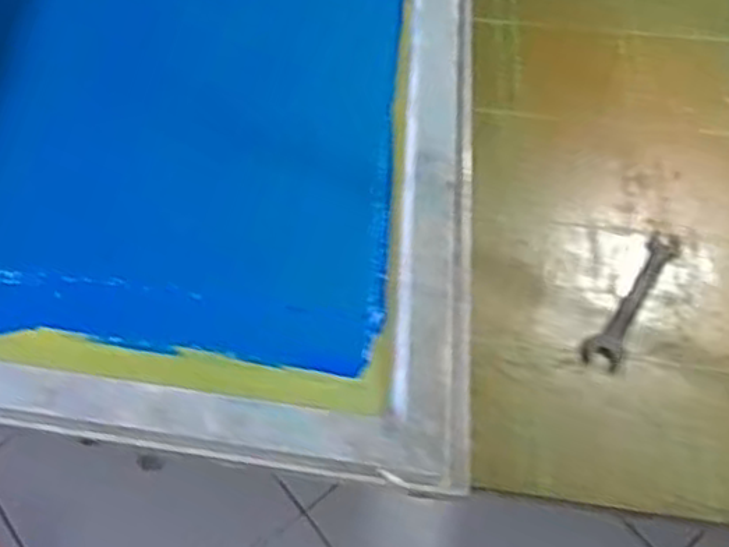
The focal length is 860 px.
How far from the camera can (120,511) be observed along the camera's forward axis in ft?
4.713

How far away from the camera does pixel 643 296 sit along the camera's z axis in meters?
0.669

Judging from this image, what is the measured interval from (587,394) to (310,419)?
0.616 feet

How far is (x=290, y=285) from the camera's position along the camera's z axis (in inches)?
24.96

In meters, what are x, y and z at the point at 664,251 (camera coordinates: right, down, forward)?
(0.211, -0.020, 0.687)

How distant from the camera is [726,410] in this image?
64.3 cm

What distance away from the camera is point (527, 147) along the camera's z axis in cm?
71.8

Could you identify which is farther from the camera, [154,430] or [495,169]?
[495,169]

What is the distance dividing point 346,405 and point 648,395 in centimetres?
20.5

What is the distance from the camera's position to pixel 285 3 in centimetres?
73.7

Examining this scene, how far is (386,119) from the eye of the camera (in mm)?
688

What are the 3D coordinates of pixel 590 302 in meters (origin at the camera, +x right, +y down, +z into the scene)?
(0.152, 0.017, 0.656)

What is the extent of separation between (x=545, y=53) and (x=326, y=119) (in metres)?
0.217

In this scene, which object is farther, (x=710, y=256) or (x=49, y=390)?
(x=710, y=256)

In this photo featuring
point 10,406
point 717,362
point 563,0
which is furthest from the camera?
point 563,0

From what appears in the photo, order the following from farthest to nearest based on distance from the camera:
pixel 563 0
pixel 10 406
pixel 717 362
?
1. pixel 563 0
2. pixel 717 362
3. pixel 10 406

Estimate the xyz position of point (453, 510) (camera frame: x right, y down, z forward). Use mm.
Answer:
(129, 371, 1487)

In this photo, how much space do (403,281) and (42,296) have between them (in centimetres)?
26.1

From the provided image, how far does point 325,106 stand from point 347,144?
39 millimetres

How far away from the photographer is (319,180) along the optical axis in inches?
26.13

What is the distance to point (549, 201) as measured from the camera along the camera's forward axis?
691 millimetres

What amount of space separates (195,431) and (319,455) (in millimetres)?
80

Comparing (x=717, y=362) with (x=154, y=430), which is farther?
(x=717, y=362)
